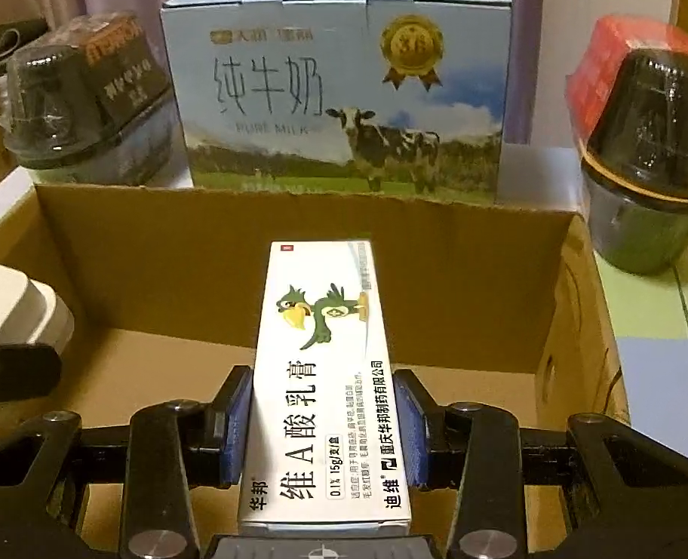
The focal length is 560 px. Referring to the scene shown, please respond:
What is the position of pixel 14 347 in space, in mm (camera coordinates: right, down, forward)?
(-103, 23, 155)

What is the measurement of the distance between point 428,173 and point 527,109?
1.04 meters

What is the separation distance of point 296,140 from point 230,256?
16.3 cm

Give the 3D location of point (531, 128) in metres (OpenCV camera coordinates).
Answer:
(0.496, -0.390, 1.385)

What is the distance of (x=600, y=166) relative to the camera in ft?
1.28

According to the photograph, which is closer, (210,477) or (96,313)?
(210,477)

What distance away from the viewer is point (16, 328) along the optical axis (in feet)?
0.56

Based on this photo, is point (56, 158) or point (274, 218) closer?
point (274, 218)

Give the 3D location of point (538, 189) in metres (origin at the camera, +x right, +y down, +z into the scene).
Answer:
(0.192, -0.086, 0.526)

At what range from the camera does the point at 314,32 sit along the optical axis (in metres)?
0.39

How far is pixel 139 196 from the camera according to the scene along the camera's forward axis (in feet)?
1.03

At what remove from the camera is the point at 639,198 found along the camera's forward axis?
0.37m

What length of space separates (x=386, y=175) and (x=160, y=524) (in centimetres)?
42.1

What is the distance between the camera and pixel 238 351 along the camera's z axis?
0.38 meters

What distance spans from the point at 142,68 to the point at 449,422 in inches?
20.64

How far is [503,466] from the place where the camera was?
7.6 cm

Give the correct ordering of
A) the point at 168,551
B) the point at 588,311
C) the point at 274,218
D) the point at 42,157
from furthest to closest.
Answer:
the point at 42,157 > the point at 274,218 > the point at 588,311 > the point at 168,551

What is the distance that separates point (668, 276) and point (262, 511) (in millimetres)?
432

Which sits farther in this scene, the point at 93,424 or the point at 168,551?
the point at 93,424

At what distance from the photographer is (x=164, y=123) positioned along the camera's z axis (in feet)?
1.82

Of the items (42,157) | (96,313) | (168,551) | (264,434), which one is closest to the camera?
(168,551)

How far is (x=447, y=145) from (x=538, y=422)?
22.6 cm

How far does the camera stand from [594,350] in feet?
0.71
